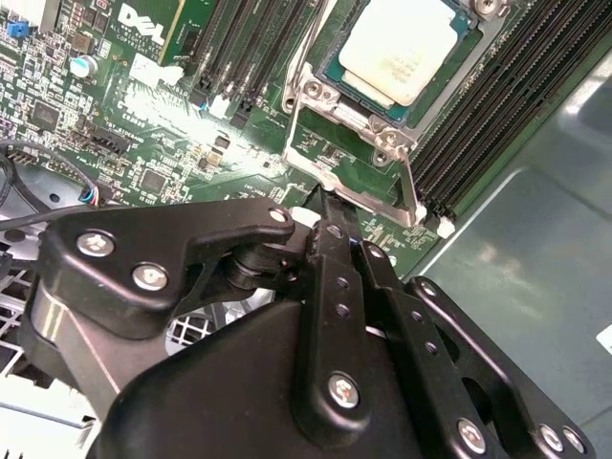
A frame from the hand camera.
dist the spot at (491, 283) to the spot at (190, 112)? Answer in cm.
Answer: 17.1
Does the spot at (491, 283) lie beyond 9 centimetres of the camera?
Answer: yes
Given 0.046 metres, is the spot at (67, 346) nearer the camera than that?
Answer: no
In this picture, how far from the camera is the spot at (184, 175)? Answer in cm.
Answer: 20.5
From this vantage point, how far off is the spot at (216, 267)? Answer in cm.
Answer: 10.9
